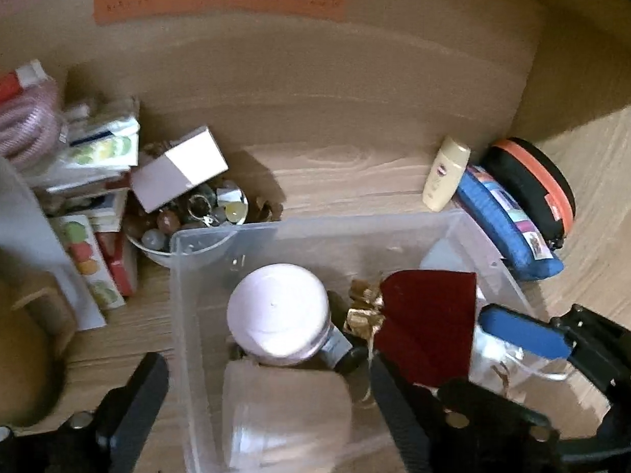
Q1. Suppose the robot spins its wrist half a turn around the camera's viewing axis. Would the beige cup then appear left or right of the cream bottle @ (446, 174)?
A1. Right.

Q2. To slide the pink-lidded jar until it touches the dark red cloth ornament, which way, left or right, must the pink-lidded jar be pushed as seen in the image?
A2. Right.

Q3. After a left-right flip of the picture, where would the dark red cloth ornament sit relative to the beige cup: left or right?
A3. Left.

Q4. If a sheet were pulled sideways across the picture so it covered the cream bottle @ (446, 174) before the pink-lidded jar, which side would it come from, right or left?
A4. Right.

